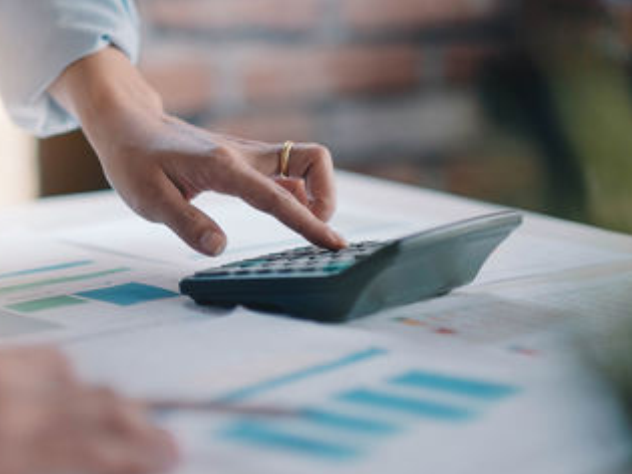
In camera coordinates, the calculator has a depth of 36 inches.
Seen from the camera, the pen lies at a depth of 31 inches.
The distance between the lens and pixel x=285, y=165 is 45 inches.
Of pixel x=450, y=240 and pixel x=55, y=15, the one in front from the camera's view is pixel x=450, y=240.
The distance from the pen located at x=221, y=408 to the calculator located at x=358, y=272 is 6 inches.
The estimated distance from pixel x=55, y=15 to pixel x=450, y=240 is 14 inches.
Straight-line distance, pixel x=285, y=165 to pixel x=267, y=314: 9 inches.
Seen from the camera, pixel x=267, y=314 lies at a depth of 37 inches.
